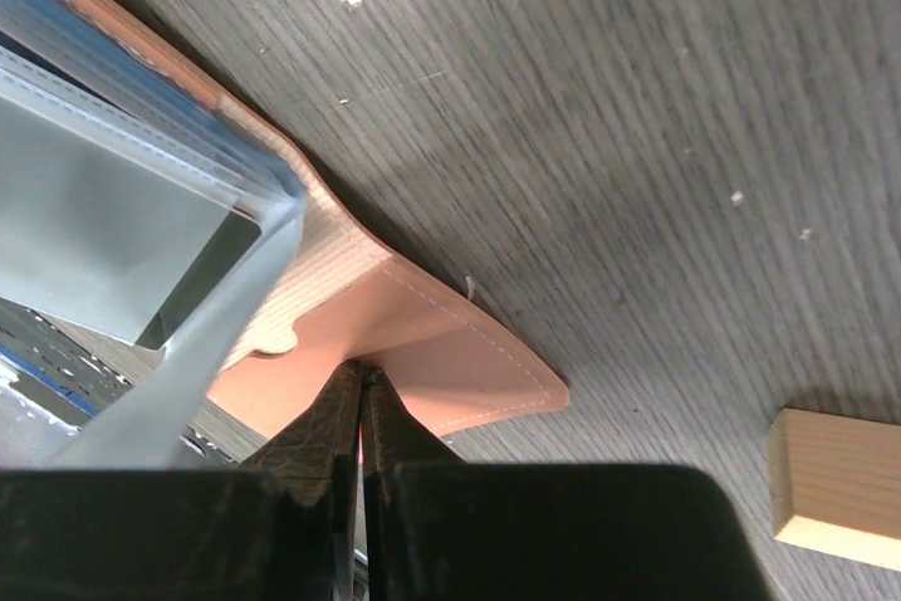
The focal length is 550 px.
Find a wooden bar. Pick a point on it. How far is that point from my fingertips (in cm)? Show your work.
Where the fingertips would meet: pixel (359, 374), depth ≈ 14.9 cm
Wooden bar: pixel (843, 483), depth ≈ 9.6 cm
Ahead = object depth − fingertip depth = 9.6 − 14.9 = -5.3 cm
Right of the fingertips ≈ 8.8 cm
Down from the fingertips ≈ 1.3 cm
Straight-line distance = √(ahead² + right² + down²) = √((-5.3)² + 8.8² + 1.3²) = 10.4 cm
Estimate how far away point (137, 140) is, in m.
0.090
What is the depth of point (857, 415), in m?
0.103
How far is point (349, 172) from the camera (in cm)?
10.3
